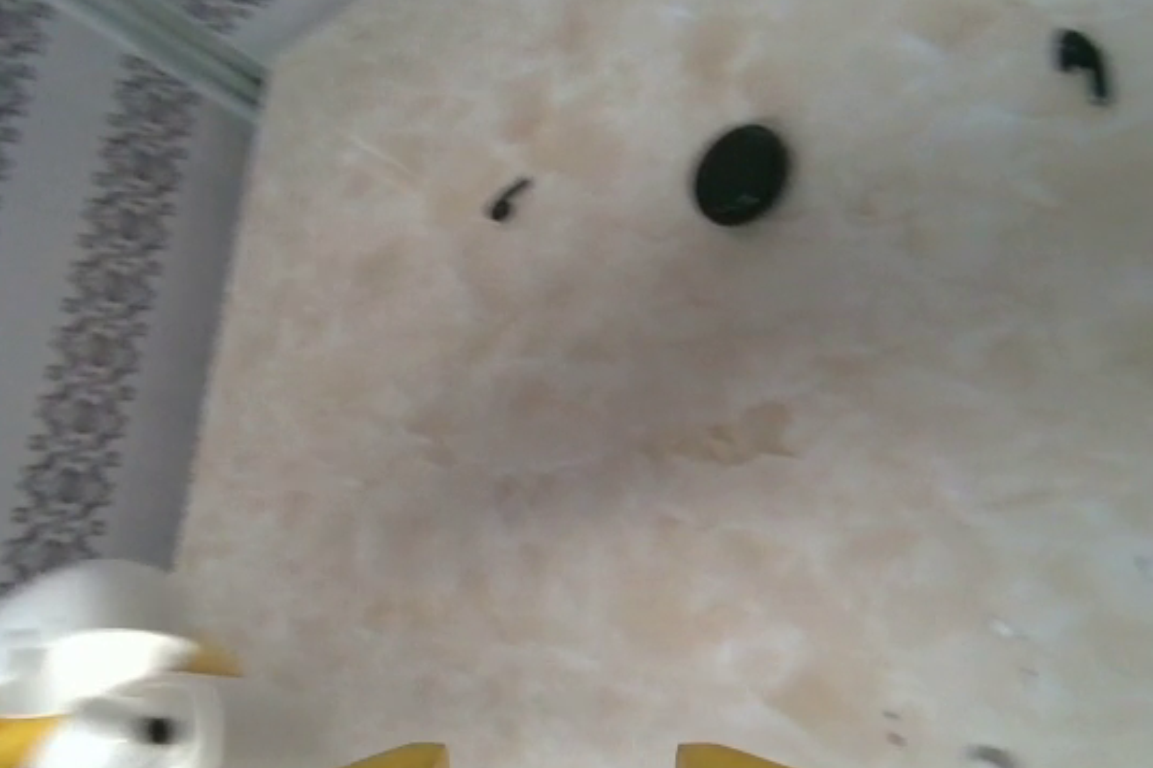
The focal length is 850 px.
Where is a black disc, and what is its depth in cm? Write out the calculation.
Pixel: (745, 166)
Edges: (703, 213), (778, 138)
Size in pixels = √((778 - 703)² + (213 - 138)²) = 106 px
Real size ≈ 4.6 cm
Depth = focal length · real size / size in pixels = 850 · 4.6 / 106 = 36.9 cm
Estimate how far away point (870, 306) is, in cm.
35.6
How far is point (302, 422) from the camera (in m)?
0.618
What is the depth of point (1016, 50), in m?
0.341
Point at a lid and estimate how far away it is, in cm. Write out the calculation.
Pixel: (115, 616)
Edges: (30, 581), (79, 700)
Size in pixels = √((79 - 30)² + (700 - 581)²) = 129 px
Real size ≈ 1.9 cm
Depth = focal length · real size / size in pixels = 850 · 1.9 / 129 = 12.5 cm
